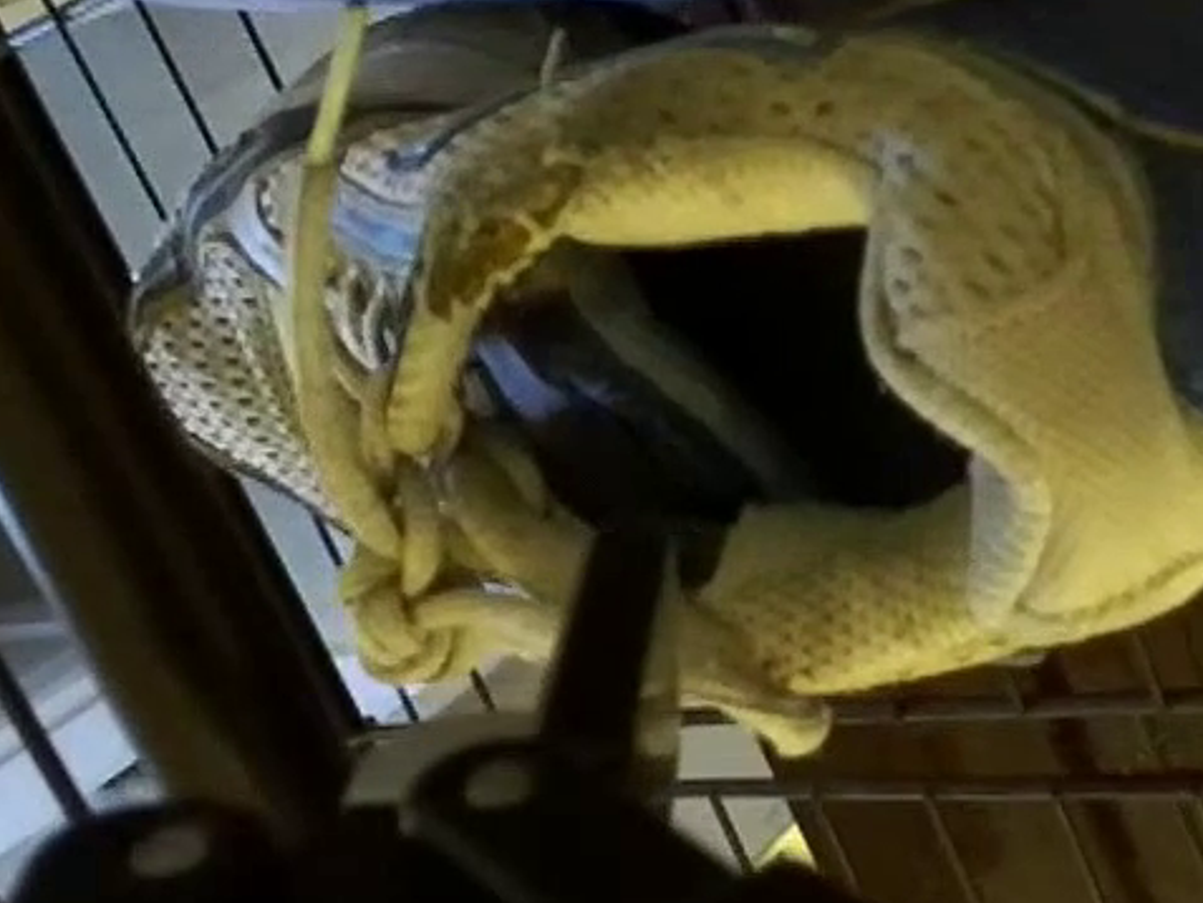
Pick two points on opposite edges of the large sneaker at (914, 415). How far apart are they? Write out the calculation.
Actual size ≈ 7.9 cm
Opposite edges: (821, 32), (975, 664)
Apparent size = √((975 - 821)² + (664 - 32)²) = 650 px
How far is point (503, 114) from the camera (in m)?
0.221
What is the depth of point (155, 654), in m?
0.138
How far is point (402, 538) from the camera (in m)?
0.235
